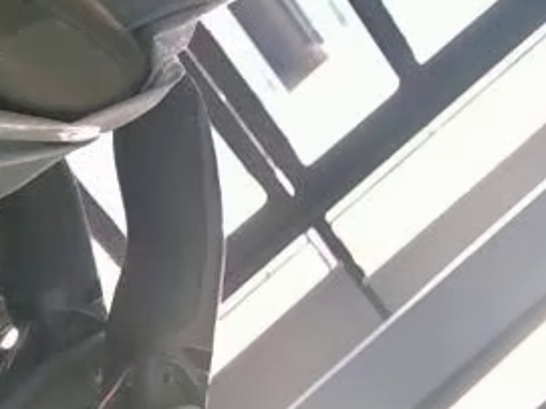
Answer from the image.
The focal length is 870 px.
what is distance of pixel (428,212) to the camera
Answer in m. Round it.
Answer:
2.8 metres
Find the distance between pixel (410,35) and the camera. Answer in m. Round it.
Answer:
2.7 metres
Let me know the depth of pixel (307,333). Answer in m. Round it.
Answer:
2.6 metres
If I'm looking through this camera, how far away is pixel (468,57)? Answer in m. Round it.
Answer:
2.8 metres
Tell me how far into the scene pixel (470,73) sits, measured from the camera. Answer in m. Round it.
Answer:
2.8 metres
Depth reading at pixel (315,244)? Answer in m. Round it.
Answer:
2.7 metres
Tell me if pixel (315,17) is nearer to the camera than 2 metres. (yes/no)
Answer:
no
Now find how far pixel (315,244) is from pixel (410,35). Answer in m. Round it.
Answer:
0.7 metres
